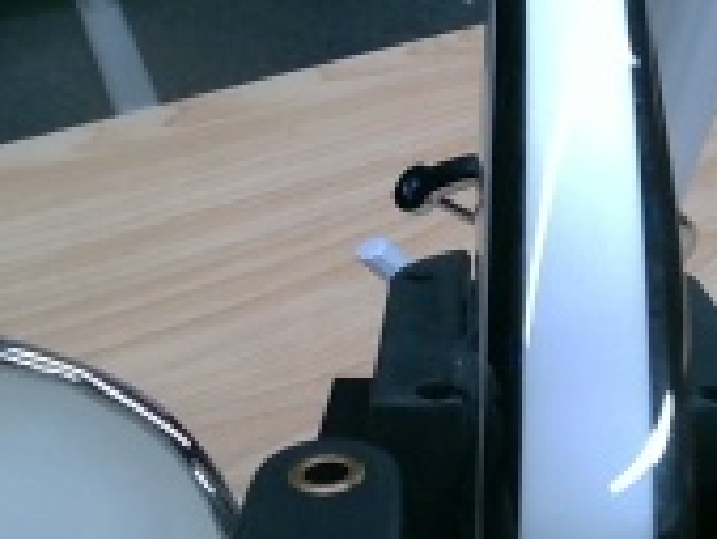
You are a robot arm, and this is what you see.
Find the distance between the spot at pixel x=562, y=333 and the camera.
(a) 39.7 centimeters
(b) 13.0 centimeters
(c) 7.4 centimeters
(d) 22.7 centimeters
c
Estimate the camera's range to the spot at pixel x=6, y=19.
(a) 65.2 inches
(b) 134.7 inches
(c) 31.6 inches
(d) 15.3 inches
a
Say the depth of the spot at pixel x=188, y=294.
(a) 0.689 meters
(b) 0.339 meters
b
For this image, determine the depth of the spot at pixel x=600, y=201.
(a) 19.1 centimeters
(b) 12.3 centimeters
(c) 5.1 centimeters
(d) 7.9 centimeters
d
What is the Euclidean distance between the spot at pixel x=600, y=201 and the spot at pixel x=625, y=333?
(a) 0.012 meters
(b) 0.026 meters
a
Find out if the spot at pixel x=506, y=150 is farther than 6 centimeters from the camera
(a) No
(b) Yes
b
